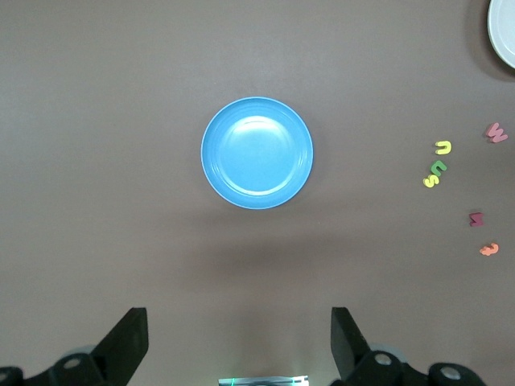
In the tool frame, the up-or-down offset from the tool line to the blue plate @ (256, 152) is 4 inches up.
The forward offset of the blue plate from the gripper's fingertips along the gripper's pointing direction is 16 inches.
